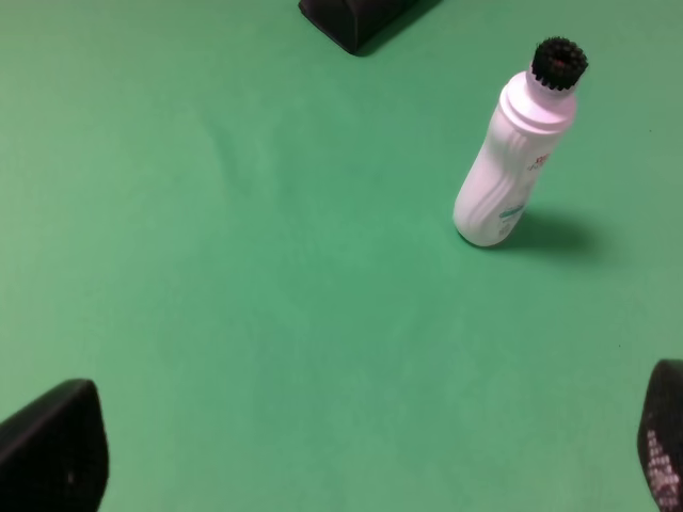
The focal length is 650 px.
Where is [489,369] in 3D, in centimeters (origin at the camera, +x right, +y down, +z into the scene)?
(8.8, 6.9, 38.6)

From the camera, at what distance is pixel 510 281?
1.379ft

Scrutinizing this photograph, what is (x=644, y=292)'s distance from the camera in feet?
1.387

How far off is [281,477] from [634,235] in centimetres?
28.5

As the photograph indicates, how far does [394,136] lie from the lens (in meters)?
0.481

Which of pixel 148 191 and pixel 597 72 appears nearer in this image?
pixel 148 191

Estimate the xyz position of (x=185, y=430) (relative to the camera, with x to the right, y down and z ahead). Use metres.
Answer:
(-0.084, 0.095, 0.353)

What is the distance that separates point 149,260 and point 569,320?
10.42 inches

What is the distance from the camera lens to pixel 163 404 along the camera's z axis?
0.359 meters

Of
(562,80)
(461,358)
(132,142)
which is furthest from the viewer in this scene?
(132,142)

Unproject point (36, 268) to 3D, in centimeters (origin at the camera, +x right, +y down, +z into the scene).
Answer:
(-18.5, 0.9, 39.8)

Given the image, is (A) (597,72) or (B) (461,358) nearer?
(B) (461,358)

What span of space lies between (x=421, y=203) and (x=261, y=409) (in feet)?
0.589

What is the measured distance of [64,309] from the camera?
0.385m

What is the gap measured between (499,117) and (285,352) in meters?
0.178

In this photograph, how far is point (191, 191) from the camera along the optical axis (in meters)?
0.438

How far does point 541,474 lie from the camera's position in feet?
1.168

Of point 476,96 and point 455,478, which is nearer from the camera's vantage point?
point 455,478

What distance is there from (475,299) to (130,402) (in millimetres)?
214

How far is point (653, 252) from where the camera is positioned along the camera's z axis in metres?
0.440

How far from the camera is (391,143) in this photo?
1.564 feet

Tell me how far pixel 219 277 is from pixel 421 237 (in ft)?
0.443

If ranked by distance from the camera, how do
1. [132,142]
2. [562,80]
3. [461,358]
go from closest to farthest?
[562,80] < [461,358] < [132,142]
